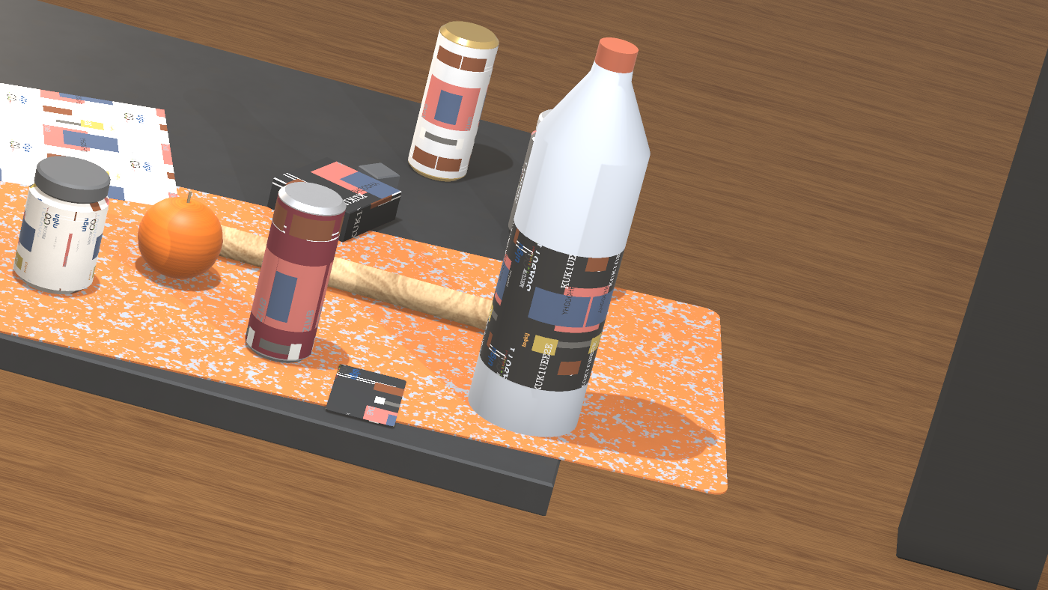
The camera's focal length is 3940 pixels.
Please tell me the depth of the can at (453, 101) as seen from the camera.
Close to 3.42 m.
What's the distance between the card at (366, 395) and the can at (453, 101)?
Looks like 0.47 m.
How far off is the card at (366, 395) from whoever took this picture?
The depth is 3.03 m.
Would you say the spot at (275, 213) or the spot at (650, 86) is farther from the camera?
The spot at (650, 86) is the farther one.
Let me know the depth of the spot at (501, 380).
About 3.02 m.
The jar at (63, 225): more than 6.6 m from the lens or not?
Nope
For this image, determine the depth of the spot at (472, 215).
Close to 3.41 m.
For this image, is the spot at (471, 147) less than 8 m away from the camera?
Yep
